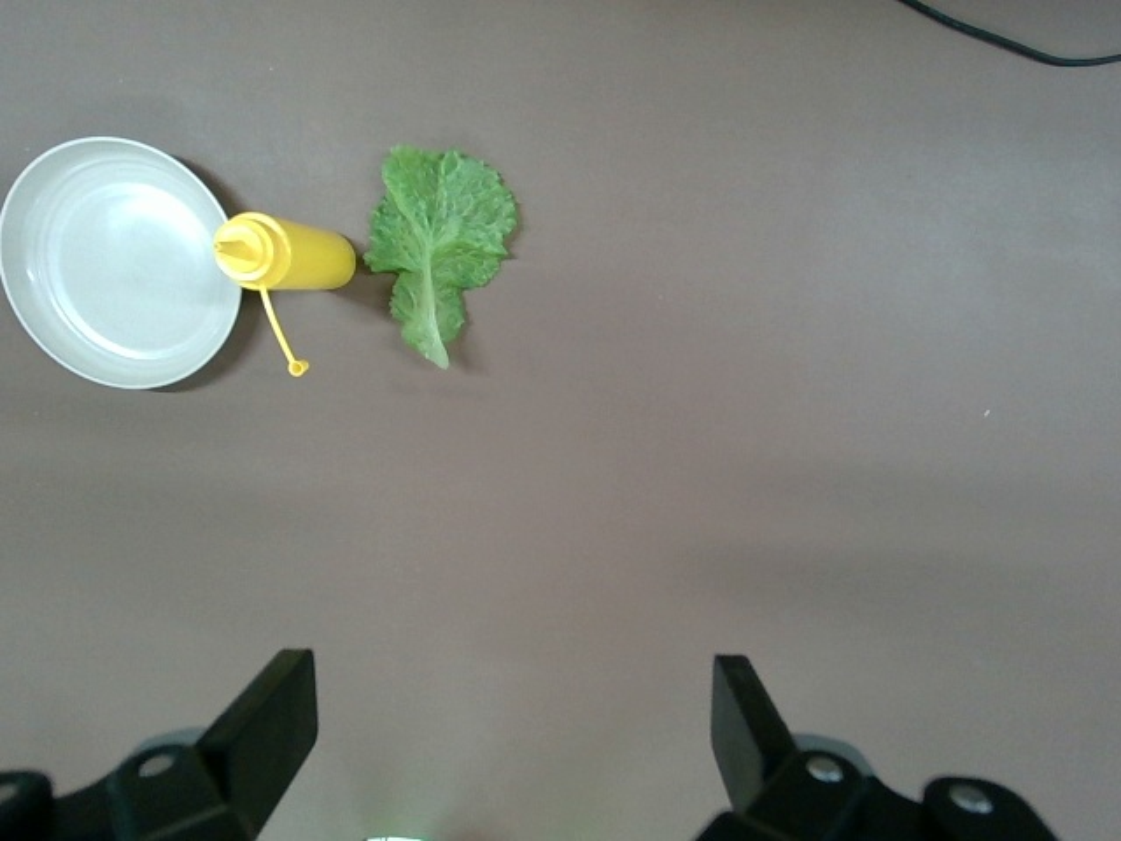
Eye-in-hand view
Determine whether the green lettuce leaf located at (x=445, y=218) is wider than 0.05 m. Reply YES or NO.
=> YES
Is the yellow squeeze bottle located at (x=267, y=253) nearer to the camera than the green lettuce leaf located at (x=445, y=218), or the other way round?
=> the yellow squeeze bottle
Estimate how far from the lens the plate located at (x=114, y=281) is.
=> about 0.565 m
